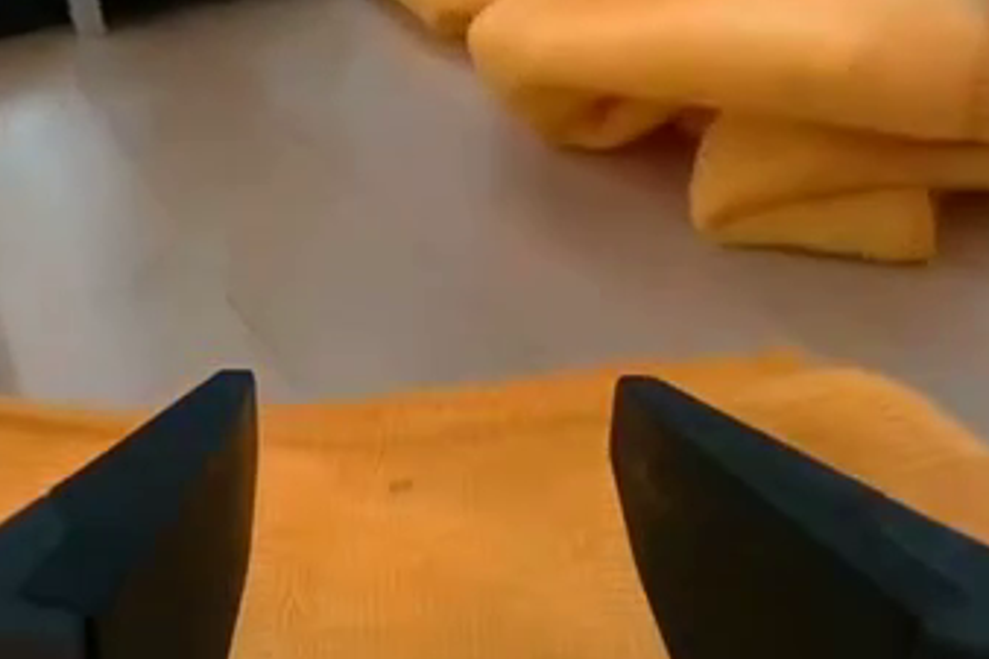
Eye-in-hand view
What is the depth gap between the gripper fingertips and the cloth located at [914, 51], along the approach direction only in millimeters? Format: JSON
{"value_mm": 87}
As viewed from the wrist camera, by how much is the cloth located at [914, 51] above or below the gripper's line in millimeters? Format: JSON Count up as positive.
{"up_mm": 29}
Relative to my gripper, is the cloth located at [914, 51] on the left or the right? Format: JSON
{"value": "right"}
